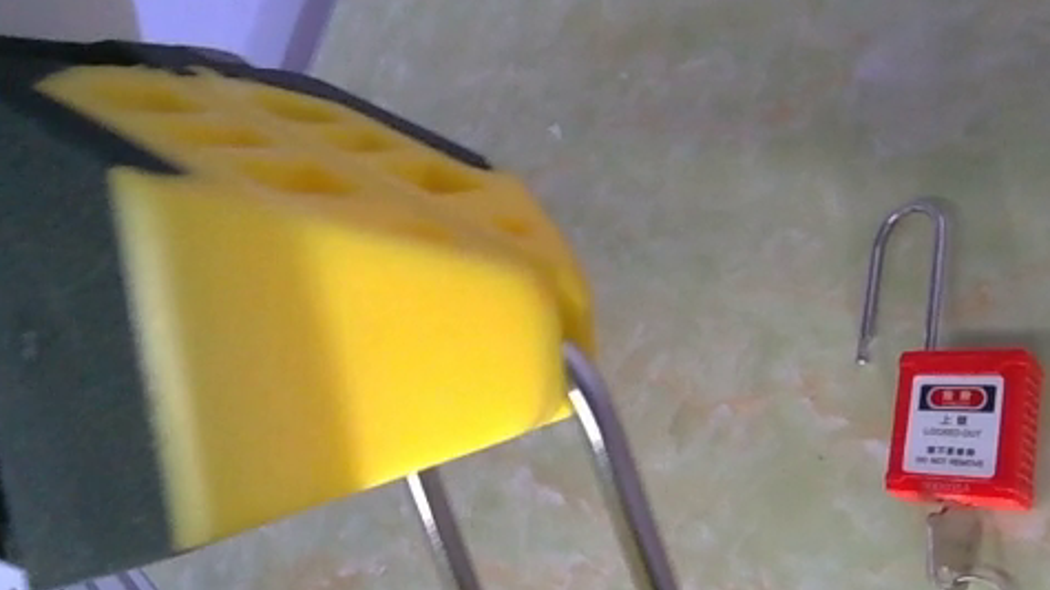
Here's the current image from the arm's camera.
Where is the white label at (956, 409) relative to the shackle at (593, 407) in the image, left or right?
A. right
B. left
A. right
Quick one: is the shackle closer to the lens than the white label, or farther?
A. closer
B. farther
A. closer
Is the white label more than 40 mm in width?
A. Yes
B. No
B. No
